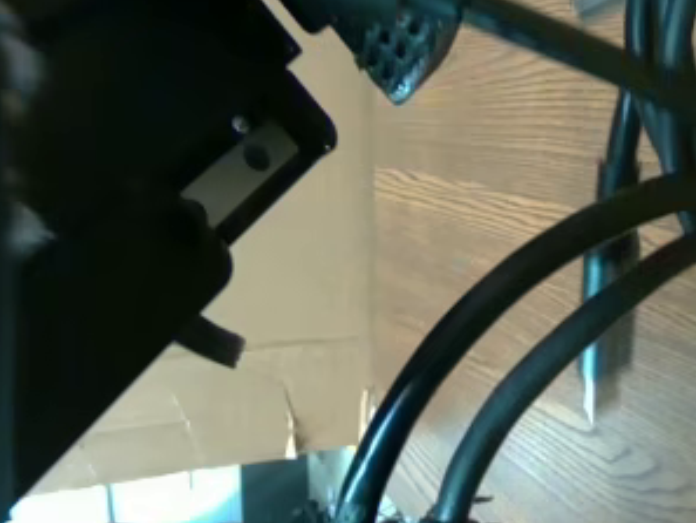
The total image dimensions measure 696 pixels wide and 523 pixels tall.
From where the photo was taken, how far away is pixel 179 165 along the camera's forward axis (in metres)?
0.14

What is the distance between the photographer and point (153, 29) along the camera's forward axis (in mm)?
139

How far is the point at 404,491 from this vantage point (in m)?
0.93

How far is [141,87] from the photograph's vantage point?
0.14 metres

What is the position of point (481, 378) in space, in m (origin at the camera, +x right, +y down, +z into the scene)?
(0.128, 0.112, 0.713)

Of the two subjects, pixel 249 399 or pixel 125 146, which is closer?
pixel 125 146

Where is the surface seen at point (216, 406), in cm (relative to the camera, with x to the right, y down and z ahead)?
(-15.6, 17.9, 96.2)

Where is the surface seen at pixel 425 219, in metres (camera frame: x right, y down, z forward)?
(0.086, -0.045, 0.822)

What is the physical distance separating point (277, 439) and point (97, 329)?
3.008ft

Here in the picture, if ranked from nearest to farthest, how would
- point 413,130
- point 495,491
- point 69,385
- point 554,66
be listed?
point 69,385 < point 554,66 < point 495,491 < point 413,130

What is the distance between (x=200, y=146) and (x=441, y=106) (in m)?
0.65

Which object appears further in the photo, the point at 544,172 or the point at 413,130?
the point at 413,130

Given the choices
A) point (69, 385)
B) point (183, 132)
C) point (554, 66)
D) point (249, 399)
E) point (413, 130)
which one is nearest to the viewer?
point (69, 385)

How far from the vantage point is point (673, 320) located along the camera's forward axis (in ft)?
1.54

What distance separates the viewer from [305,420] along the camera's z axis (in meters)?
1.01

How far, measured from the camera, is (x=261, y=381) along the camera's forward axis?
3.208 ft

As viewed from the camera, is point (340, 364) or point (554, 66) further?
point (340, 364)

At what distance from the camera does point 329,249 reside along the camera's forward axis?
3.184 feet

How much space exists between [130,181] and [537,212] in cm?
52.2

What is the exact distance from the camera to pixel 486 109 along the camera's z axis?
0.68 m

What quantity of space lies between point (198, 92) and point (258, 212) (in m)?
0.03

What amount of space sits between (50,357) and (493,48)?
611mm

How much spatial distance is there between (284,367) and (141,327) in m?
0.87
